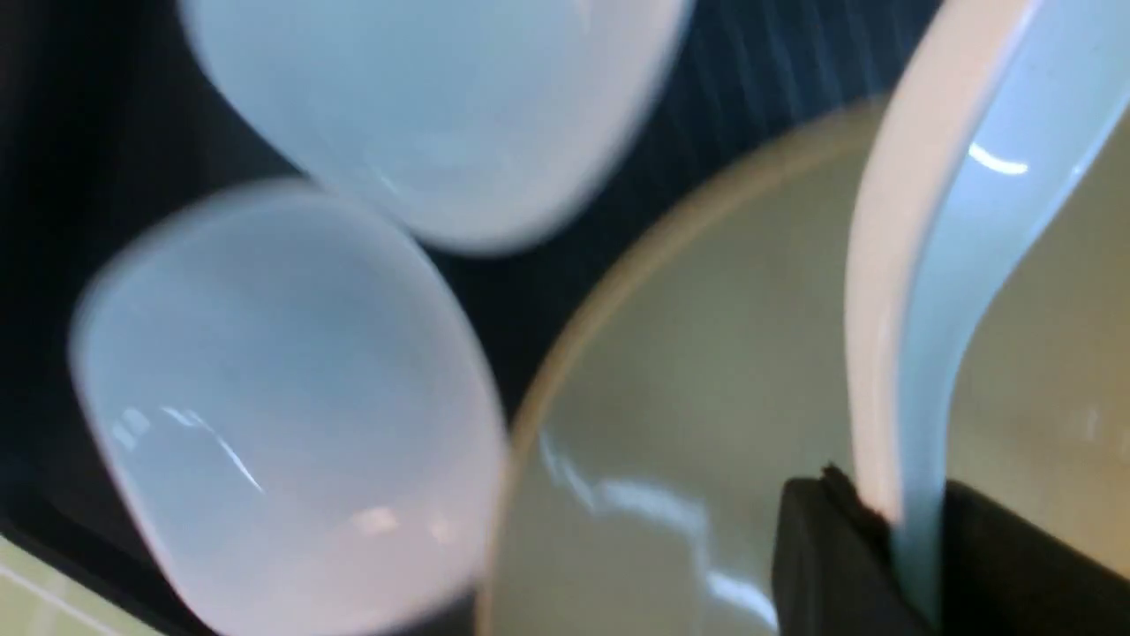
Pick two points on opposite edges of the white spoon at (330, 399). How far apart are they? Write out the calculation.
Real span ~ 13.0 cm
Endpoints: (125, 502), (470, 329)
Span in pixels = sqrt((470 - 125)**2 + (502 - 329)**2) = 386 px
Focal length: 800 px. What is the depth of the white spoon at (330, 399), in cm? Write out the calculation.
Distance = focal length * real span / span in pixels = 800 * 13.0 / 386 = 26.9 cm
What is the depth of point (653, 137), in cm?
23.2
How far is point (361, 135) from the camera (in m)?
0.24
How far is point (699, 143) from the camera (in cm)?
23.0
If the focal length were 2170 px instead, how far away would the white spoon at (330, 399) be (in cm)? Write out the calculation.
Distance = focal length * real span / span in pixels = 2170 * 13.0 / 386 = 73.1 cm
